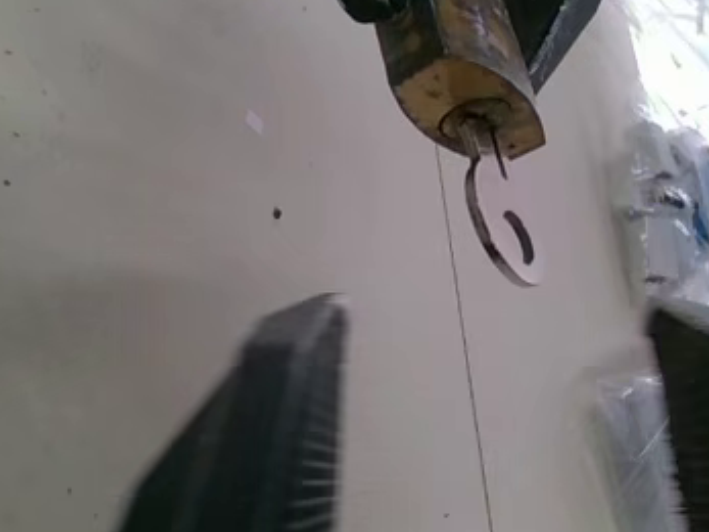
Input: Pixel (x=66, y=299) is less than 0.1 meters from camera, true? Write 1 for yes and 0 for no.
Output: 0
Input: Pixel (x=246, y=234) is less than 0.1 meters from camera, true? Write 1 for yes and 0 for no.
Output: 0
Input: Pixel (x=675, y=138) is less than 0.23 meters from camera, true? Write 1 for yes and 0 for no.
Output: 0
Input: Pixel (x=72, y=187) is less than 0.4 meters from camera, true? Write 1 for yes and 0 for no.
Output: 1
